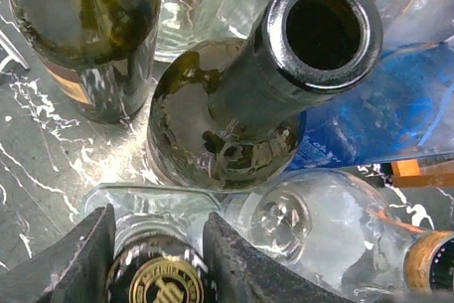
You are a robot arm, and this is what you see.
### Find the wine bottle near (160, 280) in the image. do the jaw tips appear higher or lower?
higher

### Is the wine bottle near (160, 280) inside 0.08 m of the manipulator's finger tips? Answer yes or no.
yes

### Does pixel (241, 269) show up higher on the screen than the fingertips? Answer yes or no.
no

